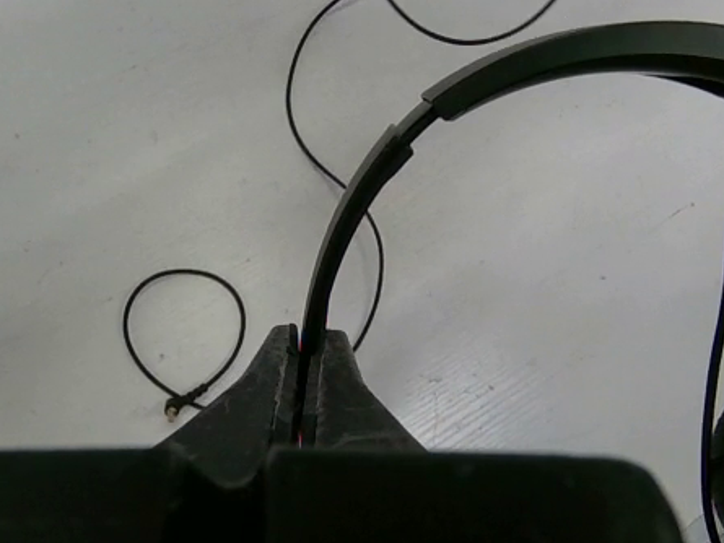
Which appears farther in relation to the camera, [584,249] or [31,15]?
[584,249]

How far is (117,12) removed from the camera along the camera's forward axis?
349mm

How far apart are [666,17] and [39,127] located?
0.405 meters

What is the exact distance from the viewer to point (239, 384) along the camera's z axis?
0.106 metres

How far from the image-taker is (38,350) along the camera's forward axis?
1.021ft

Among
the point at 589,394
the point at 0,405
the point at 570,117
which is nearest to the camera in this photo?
the point at 0,405

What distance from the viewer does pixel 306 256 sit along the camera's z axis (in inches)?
13.86

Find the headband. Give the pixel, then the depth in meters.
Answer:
(373, 194), 0.124 meters

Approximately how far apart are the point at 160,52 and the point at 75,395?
0.191 meters

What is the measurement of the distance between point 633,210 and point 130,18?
322 mm

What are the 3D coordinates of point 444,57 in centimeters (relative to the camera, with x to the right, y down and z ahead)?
(5.1, -13.1, 39.3)

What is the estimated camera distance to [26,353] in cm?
31.0

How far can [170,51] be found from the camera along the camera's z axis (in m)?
0.352

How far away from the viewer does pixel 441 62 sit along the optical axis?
39.2 centimetres

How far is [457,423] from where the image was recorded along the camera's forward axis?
0.358m

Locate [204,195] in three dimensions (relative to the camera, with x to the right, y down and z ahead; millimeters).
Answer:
(-86, -41, 344)

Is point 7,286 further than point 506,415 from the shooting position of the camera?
No

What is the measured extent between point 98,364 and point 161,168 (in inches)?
4.28
